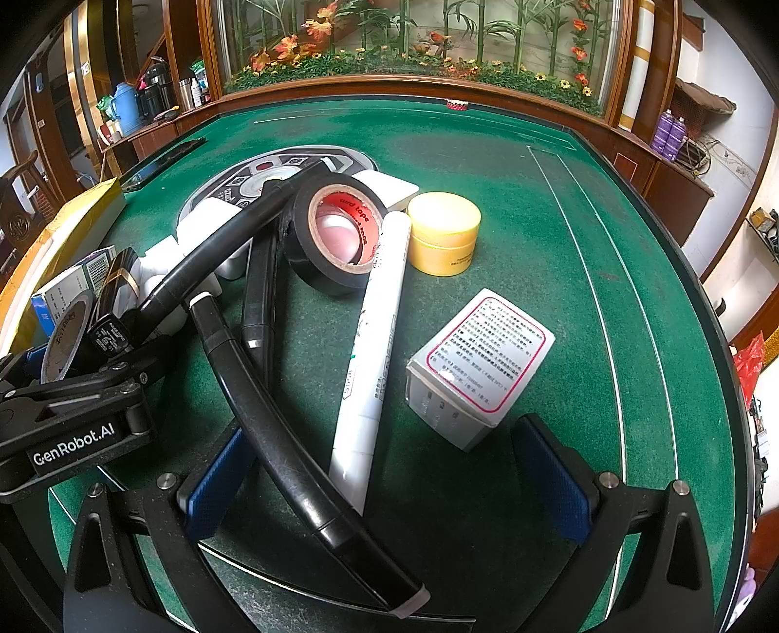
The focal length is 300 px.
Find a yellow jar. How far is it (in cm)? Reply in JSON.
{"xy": [443, 232], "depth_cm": 14.1}
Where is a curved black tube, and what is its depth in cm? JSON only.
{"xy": [273, 429], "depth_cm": 8.4}
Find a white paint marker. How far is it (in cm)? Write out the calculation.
Position in the image: (375, 351)
Opposite edges: (350, 357), (389, 364)
Size in the image = √((389 − 350)² + (364 − 357)²) = 40 px
Actual size ≈ 1.4 cm
Depth = focal length × actual size ÷ size in the image = 300 × 1.4 ÷ 40 = 10.5 cm
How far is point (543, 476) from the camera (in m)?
0.080
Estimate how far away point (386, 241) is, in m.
0.135
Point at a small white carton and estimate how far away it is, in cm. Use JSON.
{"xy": [482, 365], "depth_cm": 9.2}
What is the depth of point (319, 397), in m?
0.121
